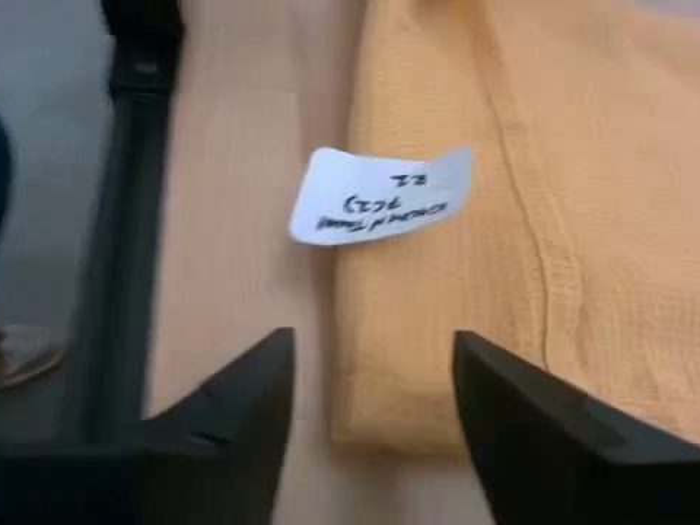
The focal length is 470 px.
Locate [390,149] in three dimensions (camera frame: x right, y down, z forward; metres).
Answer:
(0.014, -0.039, 0.165)

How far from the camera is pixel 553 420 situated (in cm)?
6.6

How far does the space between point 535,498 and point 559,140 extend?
15.8 centimetres

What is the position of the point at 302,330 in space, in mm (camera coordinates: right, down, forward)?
(-14, 20, 138)

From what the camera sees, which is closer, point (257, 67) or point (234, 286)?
point (234, 286)

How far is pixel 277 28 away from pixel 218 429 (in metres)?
0.191

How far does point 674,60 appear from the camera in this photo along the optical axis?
9.51 inches

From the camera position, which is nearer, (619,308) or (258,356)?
(258,356)

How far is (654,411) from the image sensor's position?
13.4 centimetres

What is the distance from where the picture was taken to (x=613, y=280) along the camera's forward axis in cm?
15.2

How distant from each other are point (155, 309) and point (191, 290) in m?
0.011

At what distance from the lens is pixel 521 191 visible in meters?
0.165

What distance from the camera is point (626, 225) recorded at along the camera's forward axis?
17.2 cm

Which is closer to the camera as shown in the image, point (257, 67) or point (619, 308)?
point (619, 308)

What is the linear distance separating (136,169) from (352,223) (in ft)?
0.249

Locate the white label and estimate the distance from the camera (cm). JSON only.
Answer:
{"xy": [378, 196], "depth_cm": 14.1}

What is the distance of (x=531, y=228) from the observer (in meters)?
0.154

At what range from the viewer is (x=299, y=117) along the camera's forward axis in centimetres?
18.1
